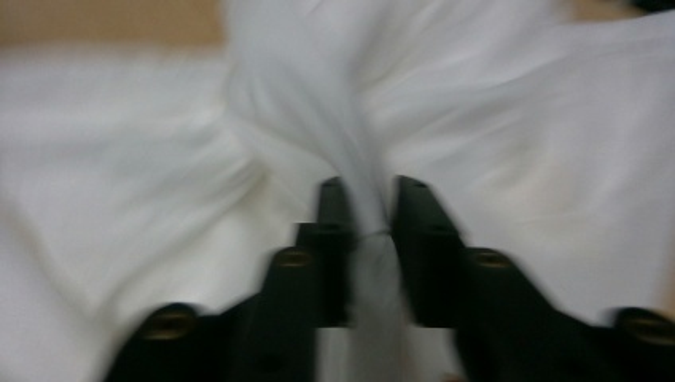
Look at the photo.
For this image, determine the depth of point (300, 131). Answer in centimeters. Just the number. 16.4
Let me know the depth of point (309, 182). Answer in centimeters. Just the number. 15.1
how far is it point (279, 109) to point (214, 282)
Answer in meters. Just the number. 0.085
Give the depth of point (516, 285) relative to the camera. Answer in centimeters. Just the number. 6.3
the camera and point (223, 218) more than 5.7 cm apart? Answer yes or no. Yes
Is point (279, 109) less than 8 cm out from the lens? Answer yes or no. No
